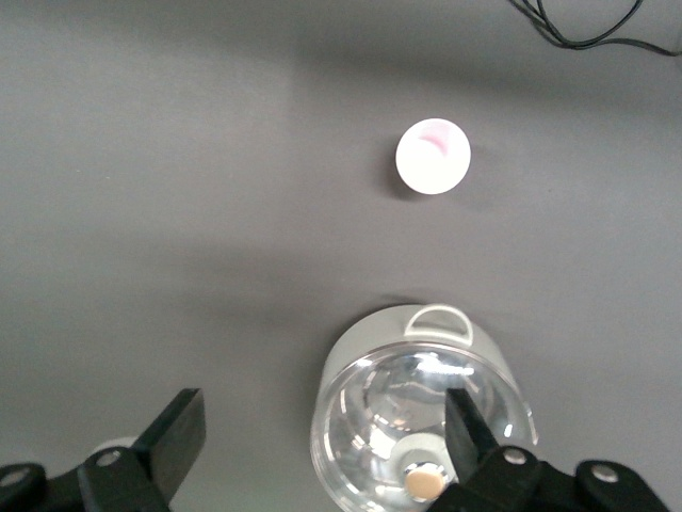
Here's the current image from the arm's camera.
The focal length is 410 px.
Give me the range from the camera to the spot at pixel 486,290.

~0.543 m.

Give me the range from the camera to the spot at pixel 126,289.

~0.584 m.

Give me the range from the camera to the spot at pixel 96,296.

~0.589 m.

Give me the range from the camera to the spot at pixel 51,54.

~0.524 m.

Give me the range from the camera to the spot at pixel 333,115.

~0.513 m.

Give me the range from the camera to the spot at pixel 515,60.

~0.485 m.

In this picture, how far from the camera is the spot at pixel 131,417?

~0.627 m.

